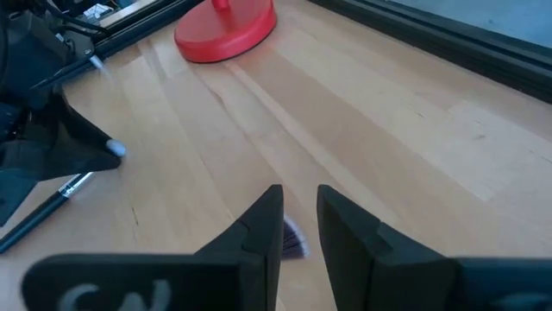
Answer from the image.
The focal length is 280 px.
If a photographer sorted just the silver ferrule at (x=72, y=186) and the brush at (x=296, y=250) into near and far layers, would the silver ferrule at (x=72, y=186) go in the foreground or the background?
the background

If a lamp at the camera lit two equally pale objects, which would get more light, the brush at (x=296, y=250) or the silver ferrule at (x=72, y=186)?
the brush

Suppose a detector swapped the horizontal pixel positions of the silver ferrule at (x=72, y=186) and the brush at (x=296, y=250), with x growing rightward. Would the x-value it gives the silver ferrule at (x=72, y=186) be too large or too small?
too large

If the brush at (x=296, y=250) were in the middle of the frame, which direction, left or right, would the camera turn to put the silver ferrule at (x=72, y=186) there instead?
left

